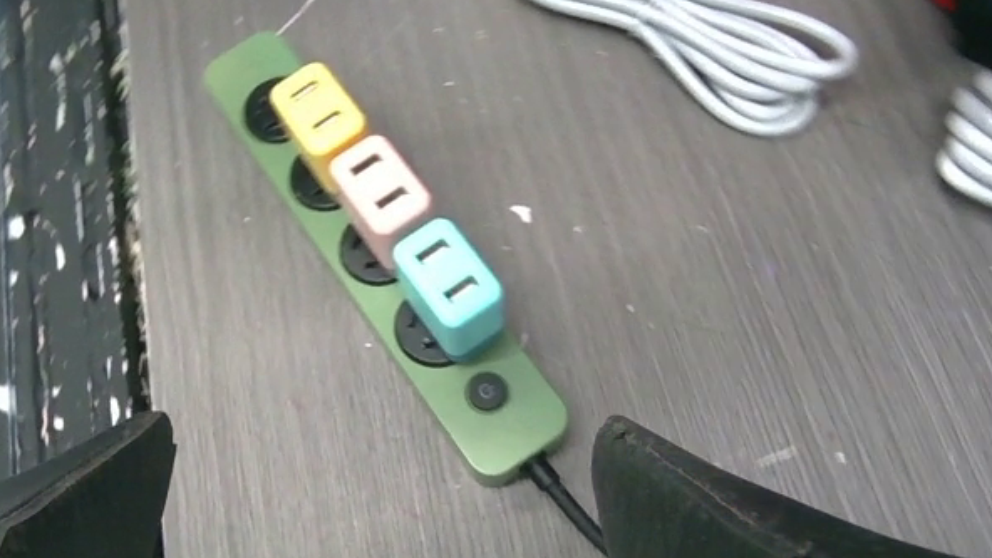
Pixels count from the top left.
In the image, which direction should the socket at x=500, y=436 be nudged to increase its distance from the yellow plug, right or left?

right

If this shot were displayed mirrored, like a selfie preview, is the socket on the left or right of the yellow plug?

left

